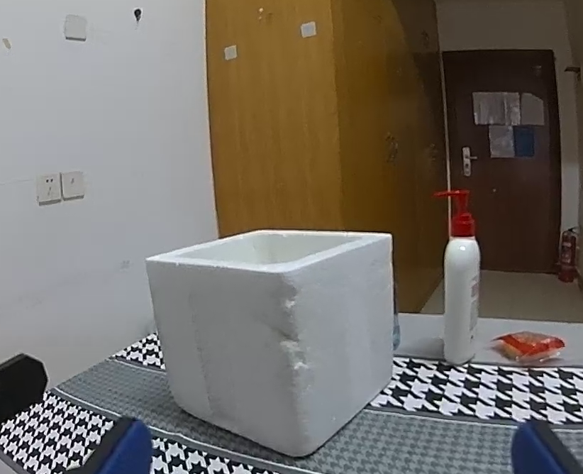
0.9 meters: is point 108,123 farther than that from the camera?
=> Yep
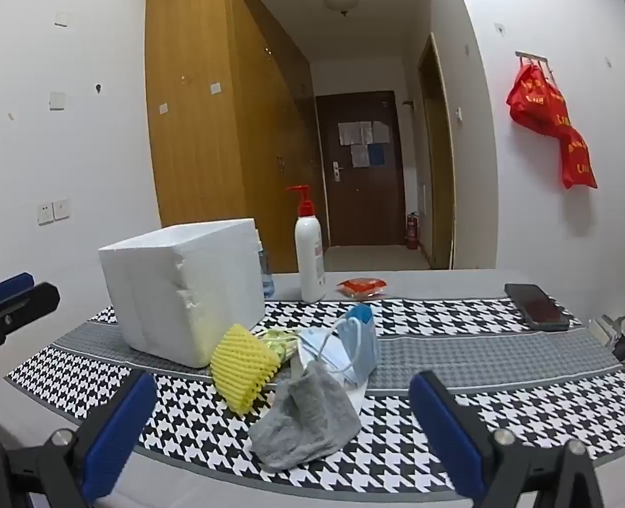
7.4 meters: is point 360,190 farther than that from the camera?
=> Nope
